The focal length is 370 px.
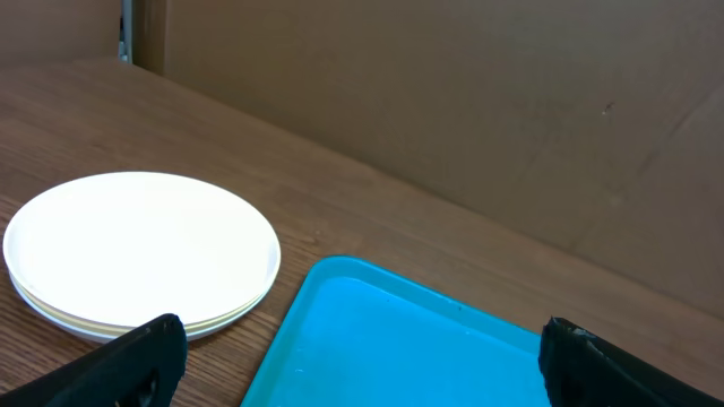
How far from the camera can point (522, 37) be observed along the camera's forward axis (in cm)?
48.9

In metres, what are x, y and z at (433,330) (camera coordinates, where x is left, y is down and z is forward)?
(-0.066, 0.119, 0.347)

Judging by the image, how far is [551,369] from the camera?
0.091 meters

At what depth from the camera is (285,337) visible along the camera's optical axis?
27.6 centimetres

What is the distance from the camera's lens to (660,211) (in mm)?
562

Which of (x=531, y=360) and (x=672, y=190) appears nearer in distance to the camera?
(x=531, y=360)

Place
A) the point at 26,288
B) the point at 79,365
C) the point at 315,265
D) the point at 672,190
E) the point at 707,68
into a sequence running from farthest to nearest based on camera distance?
1. the point at 672,190
2. the point at 707,68
3. the point at 315,265
4. the point at 26,288
5. the point at 79,365

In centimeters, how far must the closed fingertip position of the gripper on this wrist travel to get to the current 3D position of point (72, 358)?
21.9

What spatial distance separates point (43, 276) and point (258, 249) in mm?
151

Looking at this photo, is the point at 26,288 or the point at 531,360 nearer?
the point at 26,288

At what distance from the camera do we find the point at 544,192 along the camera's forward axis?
0.585 metres

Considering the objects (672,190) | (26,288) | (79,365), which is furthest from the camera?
(672,190)

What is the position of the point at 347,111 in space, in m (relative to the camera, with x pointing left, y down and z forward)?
(0.026, -0.152, 0.599)

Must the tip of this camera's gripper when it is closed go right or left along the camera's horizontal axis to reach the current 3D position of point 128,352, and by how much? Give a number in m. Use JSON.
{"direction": "left", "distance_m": 0.046}

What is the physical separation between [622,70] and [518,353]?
39.5 centimetres

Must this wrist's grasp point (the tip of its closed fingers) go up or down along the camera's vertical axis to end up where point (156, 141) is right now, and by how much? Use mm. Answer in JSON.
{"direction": "up", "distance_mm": 111}

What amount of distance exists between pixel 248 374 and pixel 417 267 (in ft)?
0.769

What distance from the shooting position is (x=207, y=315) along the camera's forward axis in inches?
9.51

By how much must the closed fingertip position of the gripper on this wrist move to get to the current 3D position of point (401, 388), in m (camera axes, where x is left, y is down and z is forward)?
(-0.030, 0.108, 0.186)

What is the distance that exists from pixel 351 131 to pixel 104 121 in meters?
0.341

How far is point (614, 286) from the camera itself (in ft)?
1.891

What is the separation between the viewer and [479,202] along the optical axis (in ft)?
2.029

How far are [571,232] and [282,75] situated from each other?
0.546m

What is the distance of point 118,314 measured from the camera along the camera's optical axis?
0.783ft

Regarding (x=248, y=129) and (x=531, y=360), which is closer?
(x=531, y=360)

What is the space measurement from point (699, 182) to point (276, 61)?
66.4cm

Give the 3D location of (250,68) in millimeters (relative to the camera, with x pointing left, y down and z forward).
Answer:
(189, -228, 610)
